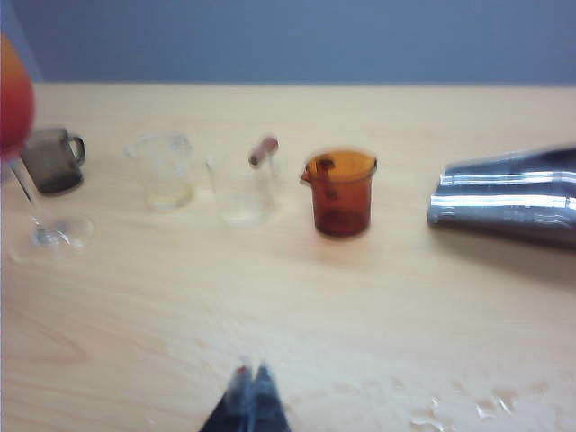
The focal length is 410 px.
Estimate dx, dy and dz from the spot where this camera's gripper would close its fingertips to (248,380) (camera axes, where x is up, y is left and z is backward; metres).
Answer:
(-0.062, 0.018, -0.150)

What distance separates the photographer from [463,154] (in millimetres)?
456

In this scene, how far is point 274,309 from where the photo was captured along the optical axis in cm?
29.1

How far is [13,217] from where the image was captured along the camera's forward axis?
433 mm

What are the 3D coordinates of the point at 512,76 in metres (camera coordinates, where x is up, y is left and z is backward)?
(0.207, -0.329, -0.616)

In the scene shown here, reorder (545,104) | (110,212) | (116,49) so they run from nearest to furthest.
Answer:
(110,212)
(545,104)
(116,49)

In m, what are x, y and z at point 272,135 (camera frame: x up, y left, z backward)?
(0.107, 0.028, -0.553)

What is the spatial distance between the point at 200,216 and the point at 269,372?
0.20 metres

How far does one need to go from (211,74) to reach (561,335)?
2.312 feet

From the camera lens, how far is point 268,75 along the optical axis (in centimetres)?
74.2

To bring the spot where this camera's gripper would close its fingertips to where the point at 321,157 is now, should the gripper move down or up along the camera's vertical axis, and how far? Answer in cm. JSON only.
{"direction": "up", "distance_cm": 8.7}

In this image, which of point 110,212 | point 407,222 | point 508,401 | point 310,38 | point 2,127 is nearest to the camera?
point 508,401

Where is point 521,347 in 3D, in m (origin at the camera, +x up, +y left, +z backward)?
(-0.080, -0.137, -0.247)

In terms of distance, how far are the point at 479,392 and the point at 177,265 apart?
23.6 centimetres

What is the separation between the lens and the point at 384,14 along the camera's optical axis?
626 millimetres

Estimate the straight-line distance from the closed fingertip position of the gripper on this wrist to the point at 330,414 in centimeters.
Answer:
14.9

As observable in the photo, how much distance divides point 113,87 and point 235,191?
1.768 feet

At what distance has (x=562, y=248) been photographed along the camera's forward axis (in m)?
0.32

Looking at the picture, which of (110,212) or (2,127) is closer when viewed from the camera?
(2,127)

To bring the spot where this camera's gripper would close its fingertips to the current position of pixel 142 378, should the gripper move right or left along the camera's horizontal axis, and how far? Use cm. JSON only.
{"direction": "left", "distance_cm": 8.4}

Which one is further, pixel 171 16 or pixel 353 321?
pixel 171 16

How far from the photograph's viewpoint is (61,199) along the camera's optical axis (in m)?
0.46

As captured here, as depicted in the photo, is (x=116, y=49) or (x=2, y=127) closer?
(x=2, y=127)

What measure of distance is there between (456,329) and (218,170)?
316 millimetres

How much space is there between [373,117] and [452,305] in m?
0.35

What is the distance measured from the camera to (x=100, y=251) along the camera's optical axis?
0.37m

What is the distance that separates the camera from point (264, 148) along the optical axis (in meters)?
0.42
